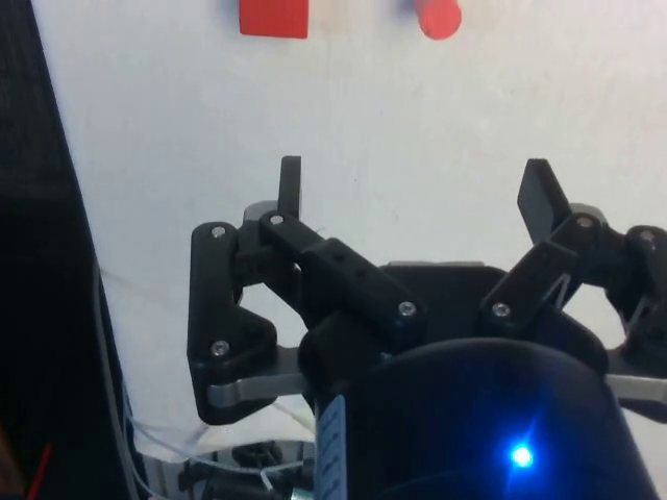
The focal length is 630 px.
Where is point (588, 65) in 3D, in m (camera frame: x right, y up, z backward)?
(0.207, 0.161, -0.524)

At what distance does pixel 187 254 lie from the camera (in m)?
0.659

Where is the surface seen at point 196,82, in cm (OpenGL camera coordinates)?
(-11.6, 14.9, -53.3)

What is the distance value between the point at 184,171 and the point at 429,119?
229 millimetres

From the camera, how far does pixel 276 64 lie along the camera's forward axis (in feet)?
1.712

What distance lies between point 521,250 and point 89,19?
0.451 m

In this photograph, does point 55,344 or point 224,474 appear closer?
point 224,474

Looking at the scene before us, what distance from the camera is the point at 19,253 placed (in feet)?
4.366

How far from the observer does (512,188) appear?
604 mm

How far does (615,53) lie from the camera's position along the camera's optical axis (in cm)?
51.8

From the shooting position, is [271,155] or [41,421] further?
[41,421]

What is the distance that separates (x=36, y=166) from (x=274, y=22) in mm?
1000

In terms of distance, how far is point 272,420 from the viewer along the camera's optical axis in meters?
0.850

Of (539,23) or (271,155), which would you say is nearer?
(539,23)

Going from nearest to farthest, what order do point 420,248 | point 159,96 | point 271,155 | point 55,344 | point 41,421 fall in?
point 159,96, point 271,155, point 420,248, point 41,421, point 55,344

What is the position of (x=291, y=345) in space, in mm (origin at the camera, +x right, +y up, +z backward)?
(-52, -100, -749)

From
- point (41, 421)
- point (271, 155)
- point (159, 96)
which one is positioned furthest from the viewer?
point (41, 421)

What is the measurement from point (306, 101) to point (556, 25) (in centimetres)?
20.8

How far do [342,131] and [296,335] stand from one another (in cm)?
27.3

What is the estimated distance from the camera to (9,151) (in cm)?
125.9

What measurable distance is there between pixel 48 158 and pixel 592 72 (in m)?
1.079

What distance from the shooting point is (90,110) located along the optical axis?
550mm

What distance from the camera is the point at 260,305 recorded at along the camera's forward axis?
0.706 m
